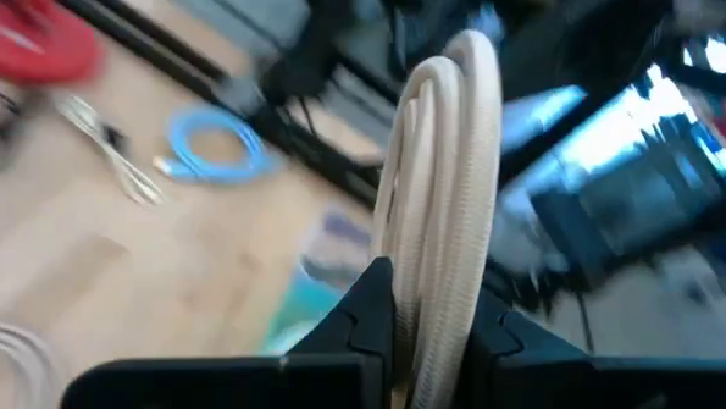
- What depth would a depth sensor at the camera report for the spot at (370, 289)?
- 84 millimetres
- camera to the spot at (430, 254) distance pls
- 78 millimetres
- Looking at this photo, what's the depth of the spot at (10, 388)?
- 337 millimetres
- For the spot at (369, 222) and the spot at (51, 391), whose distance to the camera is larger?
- The spot at (369, 222)
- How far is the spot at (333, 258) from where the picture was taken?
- 602 millimetres
